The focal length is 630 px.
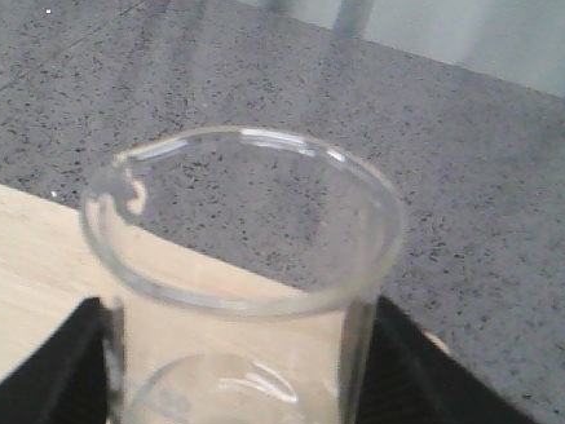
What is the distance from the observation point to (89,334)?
0.096m

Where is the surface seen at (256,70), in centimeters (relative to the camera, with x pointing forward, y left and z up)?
(39.8, 1.6, 9.0)

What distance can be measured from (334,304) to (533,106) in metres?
0.419

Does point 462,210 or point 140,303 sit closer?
point 140,303

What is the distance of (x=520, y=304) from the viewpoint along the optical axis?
0.267 m

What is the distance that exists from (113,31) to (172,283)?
324 millimetres

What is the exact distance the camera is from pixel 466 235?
0.299 meters

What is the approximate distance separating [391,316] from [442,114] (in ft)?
1.068

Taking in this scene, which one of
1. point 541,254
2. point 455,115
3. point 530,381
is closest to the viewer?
point 530,381

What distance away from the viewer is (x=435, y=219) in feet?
1.001

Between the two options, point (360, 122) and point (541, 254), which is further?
point (360, 122)

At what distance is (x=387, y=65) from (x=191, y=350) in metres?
0.405

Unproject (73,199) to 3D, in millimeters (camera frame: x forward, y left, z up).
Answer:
(249, 84, 5)

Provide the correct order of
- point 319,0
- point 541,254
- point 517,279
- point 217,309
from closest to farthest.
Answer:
point 217,309
point 517,279
point 541,254
point 319,0

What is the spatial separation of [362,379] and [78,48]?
30.9 centimetres

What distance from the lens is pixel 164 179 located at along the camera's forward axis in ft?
0.333

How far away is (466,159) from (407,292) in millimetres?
137

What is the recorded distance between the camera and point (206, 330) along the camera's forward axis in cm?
8.2

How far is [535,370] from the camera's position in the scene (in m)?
0.238

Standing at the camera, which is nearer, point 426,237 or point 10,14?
point 426,237

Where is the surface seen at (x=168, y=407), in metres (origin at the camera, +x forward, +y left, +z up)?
(0.087, 0.015, -0.026)

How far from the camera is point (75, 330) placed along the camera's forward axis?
0.097 meters

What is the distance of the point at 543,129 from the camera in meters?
0.426
